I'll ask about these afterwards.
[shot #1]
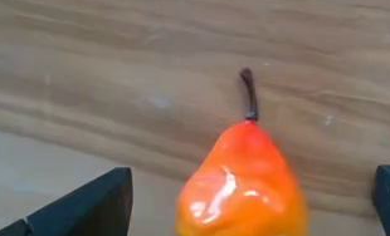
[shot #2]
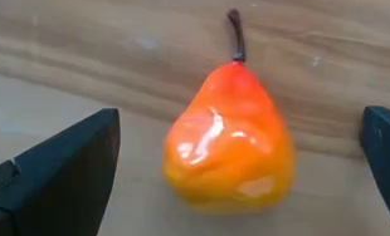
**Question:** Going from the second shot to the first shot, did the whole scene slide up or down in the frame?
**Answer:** Down.

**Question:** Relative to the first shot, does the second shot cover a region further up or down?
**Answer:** Down.

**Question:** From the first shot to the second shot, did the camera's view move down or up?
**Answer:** Down.

